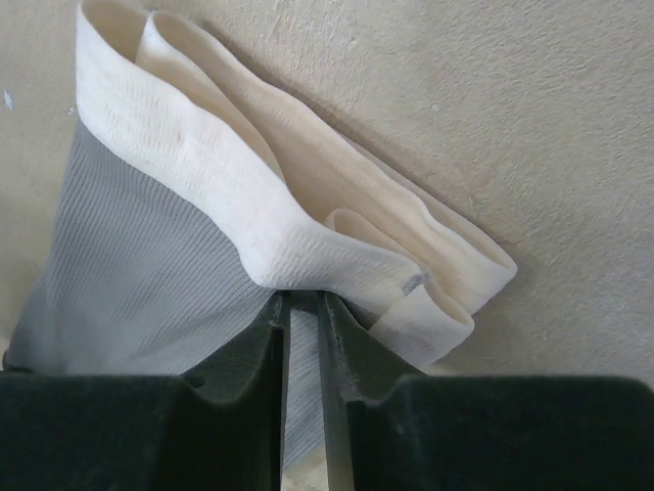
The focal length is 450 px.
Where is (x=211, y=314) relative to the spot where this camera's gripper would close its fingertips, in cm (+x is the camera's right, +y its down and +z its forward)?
(-4.0, 1.1, 3.2)

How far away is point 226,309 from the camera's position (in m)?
0.18

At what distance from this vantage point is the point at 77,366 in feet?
0.79

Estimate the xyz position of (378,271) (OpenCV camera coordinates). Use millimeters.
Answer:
(15, 7, 127)

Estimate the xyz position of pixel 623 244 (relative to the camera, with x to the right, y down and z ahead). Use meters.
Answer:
(0.073, 0.000, 0.111)

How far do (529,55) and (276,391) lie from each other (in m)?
0.09

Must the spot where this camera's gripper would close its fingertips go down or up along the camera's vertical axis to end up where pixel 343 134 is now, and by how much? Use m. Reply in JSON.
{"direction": "up", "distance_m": 0.050}

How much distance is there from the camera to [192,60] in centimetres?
13.0

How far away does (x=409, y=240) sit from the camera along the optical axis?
0.427ft

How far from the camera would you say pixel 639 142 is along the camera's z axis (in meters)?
0.10

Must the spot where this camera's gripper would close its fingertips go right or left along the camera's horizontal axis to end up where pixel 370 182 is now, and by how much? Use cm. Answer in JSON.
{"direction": "right", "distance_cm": 2.0}

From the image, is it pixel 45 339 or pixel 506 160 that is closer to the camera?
pixel 506 160

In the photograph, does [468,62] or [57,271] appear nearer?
[468,62]

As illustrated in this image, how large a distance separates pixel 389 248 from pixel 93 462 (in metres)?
0.11

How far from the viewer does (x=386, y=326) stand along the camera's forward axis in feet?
0.44

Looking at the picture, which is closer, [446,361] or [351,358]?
[351,358]

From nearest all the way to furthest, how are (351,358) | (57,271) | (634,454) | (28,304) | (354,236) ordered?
(634,454), (351,358), (354,236), (57,271), (28,304)

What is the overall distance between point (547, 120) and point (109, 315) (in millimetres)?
199

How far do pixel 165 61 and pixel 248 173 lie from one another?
4.0 centimetres

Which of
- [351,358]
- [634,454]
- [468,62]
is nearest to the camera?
[634,454]

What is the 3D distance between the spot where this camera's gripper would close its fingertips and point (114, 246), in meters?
0.09

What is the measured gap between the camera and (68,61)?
6.30 inches

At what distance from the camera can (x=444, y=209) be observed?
0.12 m

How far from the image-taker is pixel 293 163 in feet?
0.45

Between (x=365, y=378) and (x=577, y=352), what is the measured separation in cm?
8.2

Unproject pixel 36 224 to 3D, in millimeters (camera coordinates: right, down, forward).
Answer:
(-140, -10, 207)
